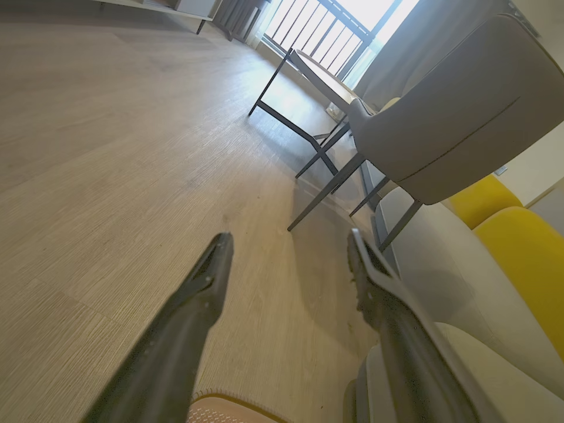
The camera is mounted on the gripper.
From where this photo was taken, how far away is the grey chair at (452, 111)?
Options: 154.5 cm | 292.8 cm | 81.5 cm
81.5 cm
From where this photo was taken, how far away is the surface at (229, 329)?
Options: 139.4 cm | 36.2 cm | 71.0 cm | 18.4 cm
71.0 cm
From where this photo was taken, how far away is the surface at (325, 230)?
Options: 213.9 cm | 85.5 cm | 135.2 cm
135.2 cm
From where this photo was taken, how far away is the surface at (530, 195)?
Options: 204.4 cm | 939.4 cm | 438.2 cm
204.4 cm
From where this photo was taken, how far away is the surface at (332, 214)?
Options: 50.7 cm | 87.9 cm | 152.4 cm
152.4 cm
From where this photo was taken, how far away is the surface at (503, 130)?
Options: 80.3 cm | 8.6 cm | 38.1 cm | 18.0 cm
80.3 cm
